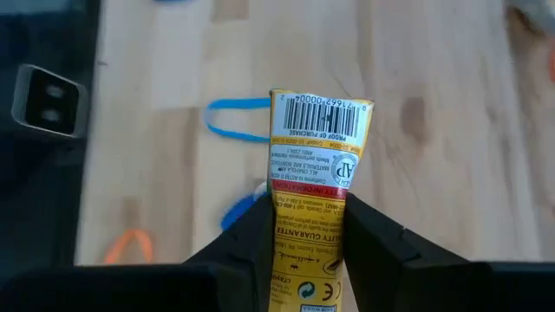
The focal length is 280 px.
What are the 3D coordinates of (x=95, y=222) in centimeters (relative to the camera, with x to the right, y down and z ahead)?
(-14.5, 5.1, 21.5)

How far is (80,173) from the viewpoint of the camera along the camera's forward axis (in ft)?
0.73

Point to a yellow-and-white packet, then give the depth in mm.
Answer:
(316, 148), 94 mm

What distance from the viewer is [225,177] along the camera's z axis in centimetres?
20.5

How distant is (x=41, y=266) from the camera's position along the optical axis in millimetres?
216

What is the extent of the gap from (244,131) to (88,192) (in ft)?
0.44

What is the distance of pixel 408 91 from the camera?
19.4 cm

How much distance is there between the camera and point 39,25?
209 millimetres

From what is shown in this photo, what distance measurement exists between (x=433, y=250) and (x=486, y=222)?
0.14 m

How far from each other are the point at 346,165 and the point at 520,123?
0.16 metres

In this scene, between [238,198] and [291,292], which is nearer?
[291,292]

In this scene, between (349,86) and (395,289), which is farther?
(349,86)

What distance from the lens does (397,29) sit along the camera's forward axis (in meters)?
0.20

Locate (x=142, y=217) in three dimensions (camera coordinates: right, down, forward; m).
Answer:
(-0.106, 0.046, 0.210)

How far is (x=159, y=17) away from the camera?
236 mm

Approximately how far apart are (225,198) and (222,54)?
0.11 metres

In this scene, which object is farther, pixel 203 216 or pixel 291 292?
pixel 203 216

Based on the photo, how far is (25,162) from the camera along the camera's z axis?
23.2cm
